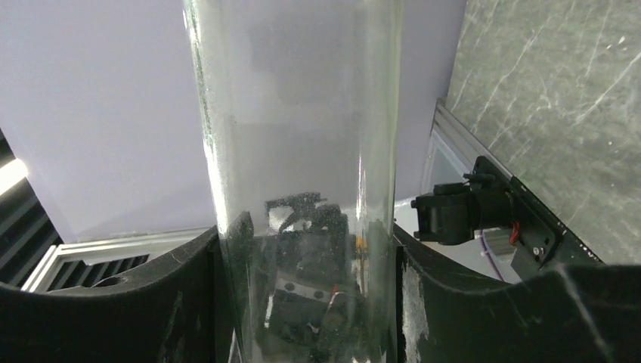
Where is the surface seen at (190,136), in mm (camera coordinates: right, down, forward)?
(-286, -91, 686)

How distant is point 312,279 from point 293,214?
0.071 feet

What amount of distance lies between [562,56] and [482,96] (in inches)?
6.67

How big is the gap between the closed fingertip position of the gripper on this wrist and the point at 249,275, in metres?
0.052

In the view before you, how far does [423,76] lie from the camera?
671 millimetres

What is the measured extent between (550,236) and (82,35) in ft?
2.597

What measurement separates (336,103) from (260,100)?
0.066 feet

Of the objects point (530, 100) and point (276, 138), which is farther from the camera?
point (530, 100)

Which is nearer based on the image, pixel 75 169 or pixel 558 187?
pixel 558 187

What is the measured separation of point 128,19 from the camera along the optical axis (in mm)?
544

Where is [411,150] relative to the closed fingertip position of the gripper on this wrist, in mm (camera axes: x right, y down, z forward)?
(210, -88, 637)

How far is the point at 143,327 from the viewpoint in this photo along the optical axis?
0.188ft

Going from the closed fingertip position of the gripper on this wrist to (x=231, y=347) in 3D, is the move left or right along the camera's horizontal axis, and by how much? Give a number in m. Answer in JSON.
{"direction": "left", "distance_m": 0.026}

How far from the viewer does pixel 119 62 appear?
584 millimetres

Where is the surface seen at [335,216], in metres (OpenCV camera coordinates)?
(0.003, 0.011, 0.099)

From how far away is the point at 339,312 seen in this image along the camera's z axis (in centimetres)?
10.4

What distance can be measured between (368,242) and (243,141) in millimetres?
50

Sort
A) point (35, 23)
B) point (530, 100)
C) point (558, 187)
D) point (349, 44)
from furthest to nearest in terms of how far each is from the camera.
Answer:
point (35, 23), point (530, 100), point (558, 187), point (349, 44)

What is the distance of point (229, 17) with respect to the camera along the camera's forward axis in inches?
3.02

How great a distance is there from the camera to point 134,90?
0.616 meters

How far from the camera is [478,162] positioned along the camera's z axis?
0.574 m

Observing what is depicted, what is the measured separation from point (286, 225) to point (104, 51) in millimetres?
653

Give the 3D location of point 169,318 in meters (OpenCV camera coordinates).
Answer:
(-0.032, 0.028, 0.066)

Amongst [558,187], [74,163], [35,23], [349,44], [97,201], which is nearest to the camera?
[349,44]

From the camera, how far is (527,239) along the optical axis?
1.536 feet

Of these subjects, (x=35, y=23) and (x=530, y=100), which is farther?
(x=35, y=23)

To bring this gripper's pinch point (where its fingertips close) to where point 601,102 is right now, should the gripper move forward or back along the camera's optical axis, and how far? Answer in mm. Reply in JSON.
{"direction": "forward", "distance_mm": 199}
